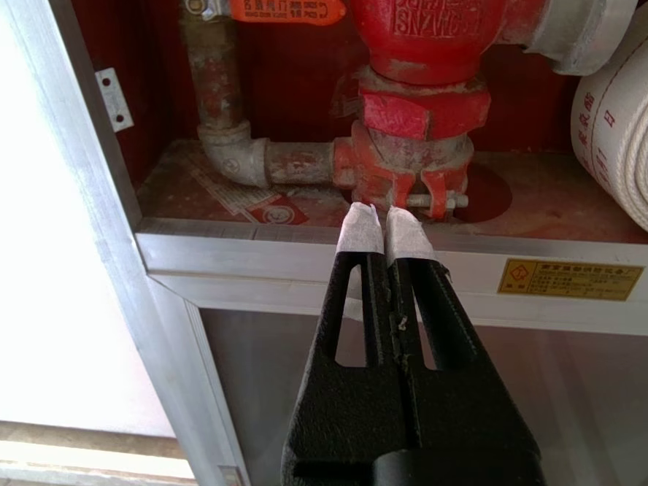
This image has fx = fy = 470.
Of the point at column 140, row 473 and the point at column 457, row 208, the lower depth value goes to the point at column 457, row 208.
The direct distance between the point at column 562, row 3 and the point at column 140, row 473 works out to 119.4 cm.
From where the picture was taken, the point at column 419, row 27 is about 26.8 cm away.
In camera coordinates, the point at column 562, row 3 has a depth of 26.0 cm.
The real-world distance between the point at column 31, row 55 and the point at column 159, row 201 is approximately 14.7 cm.
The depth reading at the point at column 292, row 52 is 41.9 cm.
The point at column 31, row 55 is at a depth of 26.8 cm.
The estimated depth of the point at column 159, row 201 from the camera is 39.4 cm.
